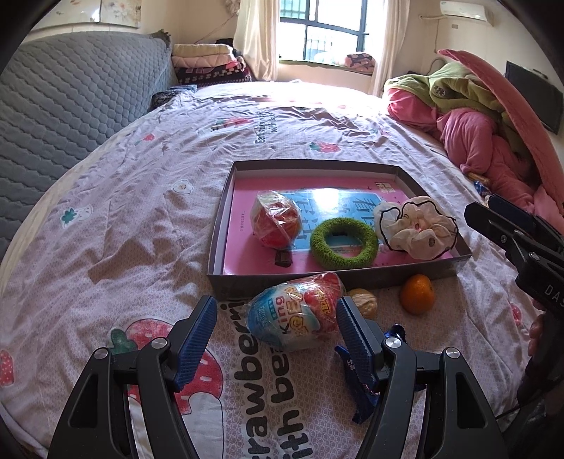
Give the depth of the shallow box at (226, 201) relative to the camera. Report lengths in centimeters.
27 cm from the camera.

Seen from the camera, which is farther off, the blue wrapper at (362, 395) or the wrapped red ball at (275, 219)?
The wrapped red ball is deeper.

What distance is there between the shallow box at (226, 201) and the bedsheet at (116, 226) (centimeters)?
About 17 cm apart.

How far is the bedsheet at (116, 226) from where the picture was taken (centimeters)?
Maybe 24 cm.

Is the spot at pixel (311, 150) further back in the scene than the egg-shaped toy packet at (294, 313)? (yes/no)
Yes.

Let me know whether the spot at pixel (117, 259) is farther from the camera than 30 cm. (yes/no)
No.

